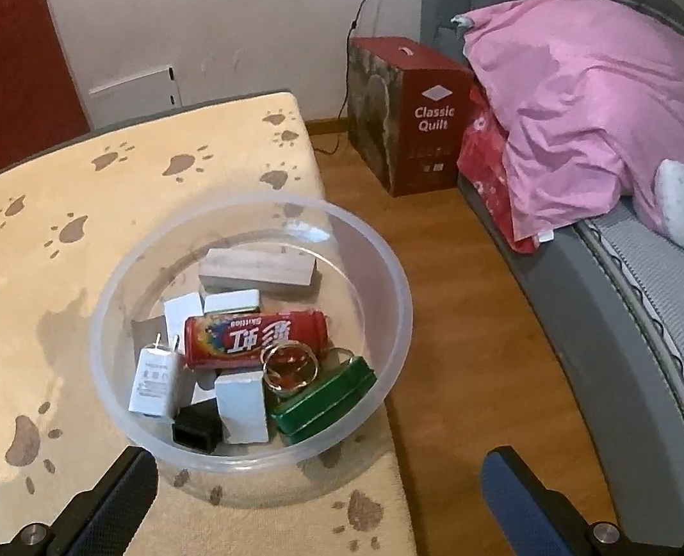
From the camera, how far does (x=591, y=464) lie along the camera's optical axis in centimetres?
82.2

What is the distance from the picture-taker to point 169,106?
5.142 ft

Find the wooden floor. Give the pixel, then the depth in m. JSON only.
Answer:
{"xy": [467, 346], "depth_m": 1.074}

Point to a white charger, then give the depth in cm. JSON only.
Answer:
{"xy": [154, 382], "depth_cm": 21.4}

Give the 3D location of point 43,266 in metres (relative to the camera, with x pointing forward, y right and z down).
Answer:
(0.328, -0.310, -0.024)

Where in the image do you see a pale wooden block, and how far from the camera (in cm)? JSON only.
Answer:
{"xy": [259, 269], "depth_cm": 30.1}

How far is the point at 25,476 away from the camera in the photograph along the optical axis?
0.195 m

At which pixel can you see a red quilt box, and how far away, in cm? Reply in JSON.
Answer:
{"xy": [413, 115], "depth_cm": 127.8}

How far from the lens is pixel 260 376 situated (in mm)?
228

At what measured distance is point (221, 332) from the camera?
231 mm

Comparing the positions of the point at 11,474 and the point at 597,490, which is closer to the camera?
the point at 11,474

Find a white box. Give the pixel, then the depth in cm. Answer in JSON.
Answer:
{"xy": [243, 407], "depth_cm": 22.2}

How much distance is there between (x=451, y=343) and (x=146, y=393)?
978mm

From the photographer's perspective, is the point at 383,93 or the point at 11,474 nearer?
the point at 11,474

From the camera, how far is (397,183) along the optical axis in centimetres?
147.2

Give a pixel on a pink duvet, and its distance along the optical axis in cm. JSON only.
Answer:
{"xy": [602, 96], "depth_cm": 77.6}

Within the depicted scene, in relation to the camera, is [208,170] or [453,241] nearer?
[208,170]

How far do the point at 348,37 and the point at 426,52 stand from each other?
39.3 cm

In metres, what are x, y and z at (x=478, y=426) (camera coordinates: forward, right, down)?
(0.917, 0.355, 0.370)

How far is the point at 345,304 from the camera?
0.297 m

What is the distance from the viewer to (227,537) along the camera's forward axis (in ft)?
0.616

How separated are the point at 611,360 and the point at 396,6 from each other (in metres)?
1.583

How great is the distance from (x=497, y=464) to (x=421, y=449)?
2.883 feet
